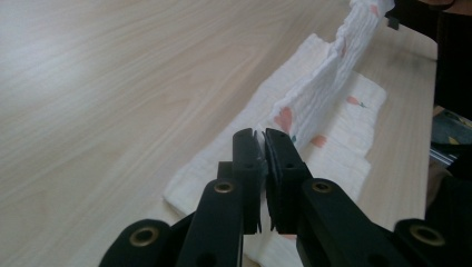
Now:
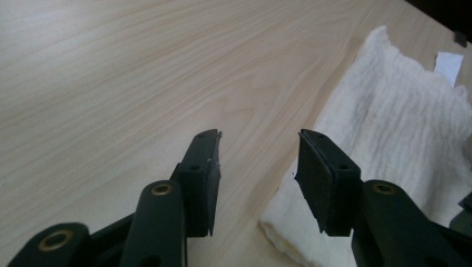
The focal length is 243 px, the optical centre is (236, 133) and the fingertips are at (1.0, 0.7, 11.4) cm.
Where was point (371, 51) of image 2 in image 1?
[306, 46]
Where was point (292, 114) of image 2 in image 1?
[222, 100]
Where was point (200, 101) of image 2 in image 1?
[145, 98]
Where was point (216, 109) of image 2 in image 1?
[158, 102]
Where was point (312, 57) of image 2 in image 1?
[245, 54]
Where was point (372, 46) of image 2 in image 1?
[308, 42]
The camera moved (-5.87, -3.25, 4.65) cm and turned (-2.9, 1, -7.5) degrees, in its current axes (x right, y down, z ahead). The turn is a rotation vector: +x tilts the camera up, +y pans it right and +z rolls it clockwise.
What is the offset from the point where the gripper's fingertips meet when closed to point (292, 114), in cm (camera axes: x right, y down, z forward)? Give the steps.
Match in image 1: (222, 100)
Lens distortion: small
With the camera's turn undone = (222, 100) rotated by (2.9, -1, 7.5) degrees = (223, 86)
Disparity in x = 223 - 292 = -69 px
Pixels from centre = 223 - 236 = -13 px
Depth = (focal length * move right - pixels from centre * move ahead) / disparity = (243 * (-5.87) - (-13) * 4.65) / (-69) = (-1426.41 - (-60.45)) / (-69) = -1365.96 / (-69) = 19.8 cm
Right of the camera = (x - centre x) * depth / focal length = (292 - 236) * 19.8 / 243 = 4.6 cm
Down from the camera = (y - centre y) * depth / focal length = (114 - 133) * 19.8 / 243 = -1.5 cm
From the fingertips = (right, down, depth) - fingertips = (4.6, -1.5, 19.8) - (1.0, 0.7, 11.4) = (3.6, -2.2, 8.4) cm
Between the fingers? no
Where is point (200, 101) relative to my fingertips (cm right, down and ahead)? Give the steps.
Match in image 1: (145, 98)
Lens distortion: small
With the camera's turn undone = (145, 98) rotated by (2.9, -1, 7.5) degrees = (145, 73)
Disparity in x = 145 - 200 = -55 px
Pixels from centre = 145 - 236 = -91 px
Depth = (focal length * move right - pixels from centre * move ahead) / disparity = (243 * (-5.87) - (-91) * 4.65) / (-55) = (-1426.41 - (-423.15)) / (-55) = -1003.26 / (-55) = 18.2 cm
Right of the camera = (x - centre x) * depth / focal length = (200 - 236) * 18.2 / 243 = -2.7 cm
Down from the camera = (y - centre y) * depth / focal length = (101 - 133) * 18.2 / 243 = -2.4 cm
From the fingertips = (right, down, depth) - fingertips = (-2.7, -2.4, 18.2) - (1.0, 0.7, 11.4) = (-3.7, -3.1, 6.8) cm
Between the fingers? no
